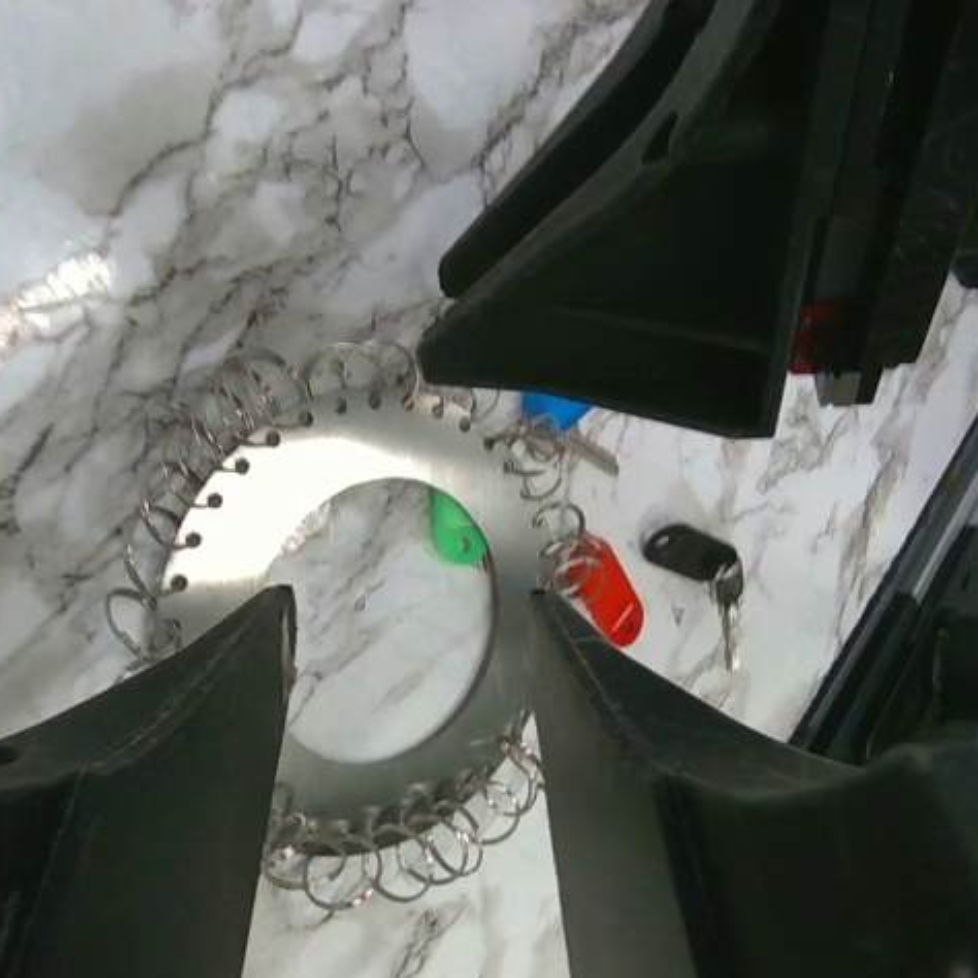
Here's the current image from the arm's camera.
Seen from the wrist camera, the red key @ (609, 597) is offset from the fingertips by 2.7 inches to the right.
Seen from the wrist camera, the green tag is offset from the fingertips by 0.5 inches to the right.
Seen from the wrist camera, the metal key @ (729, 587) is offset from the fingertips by 5.2 inches to the right.
